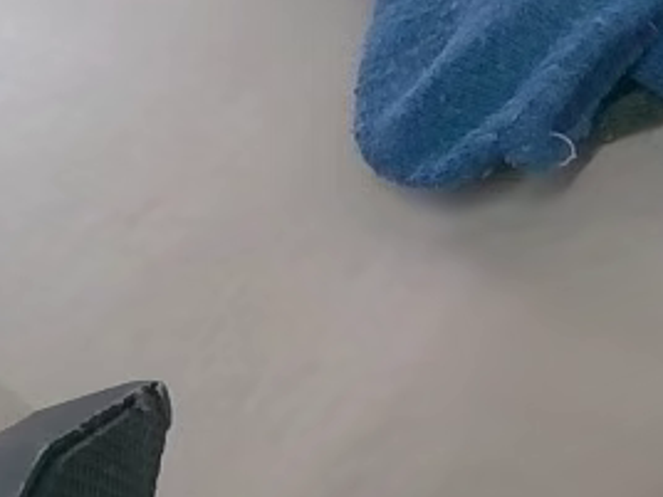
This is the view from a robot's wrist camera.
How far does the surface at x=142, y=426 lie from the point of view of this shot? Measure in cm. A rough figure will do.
About 10 centimetres.
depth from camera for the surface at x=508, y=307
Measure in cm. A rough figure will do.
18 centimetres from the camera.
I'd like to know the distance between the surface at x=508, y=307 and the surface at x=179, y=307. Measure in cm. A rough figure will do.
That's roughly 7 centimetres.
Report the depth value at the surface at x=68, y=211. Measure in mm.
Close to 236 millimetres.
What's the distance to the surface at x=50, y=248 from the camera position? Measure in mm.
Looks like 229 millimetres.
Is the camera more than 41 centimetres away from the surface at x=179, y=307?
Nope.
